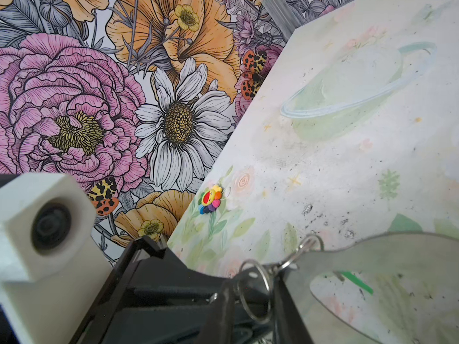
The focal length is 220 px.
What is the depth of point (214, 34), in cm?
62.1
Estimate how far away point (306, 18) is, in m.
0.69
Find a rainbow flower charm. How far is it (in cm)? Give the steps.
Position in the image: (211, 197)
Edges: (211, 187), (211, 212)
Apparent span = 212 - 187 = 25 px
Real span: about 5.6 cm
Distance = focal length * real span / apparent span = 220 * 5.6 / 25 = 49.3 cm
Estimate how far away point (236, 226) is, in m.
0.41
